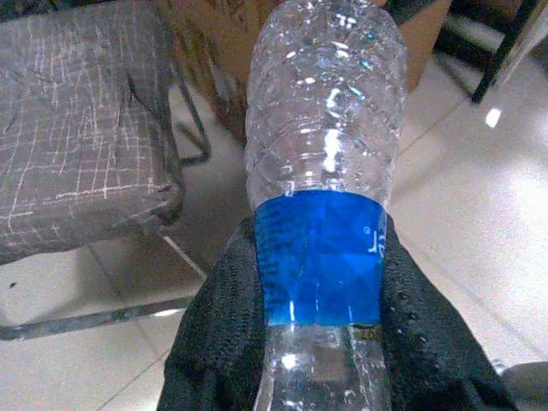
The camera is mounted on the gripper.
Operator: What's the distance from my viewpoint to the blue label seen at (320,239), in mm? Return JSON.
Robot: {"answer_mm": 68}
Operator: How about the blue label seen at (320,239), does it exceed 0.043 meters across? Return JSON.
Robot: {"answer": false}
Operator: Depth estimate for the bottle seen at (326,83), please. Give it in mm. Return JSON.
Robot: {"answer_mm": 85}
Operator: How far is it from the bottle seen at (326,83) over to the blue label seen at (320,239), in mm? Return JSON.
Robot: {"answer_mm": 40}
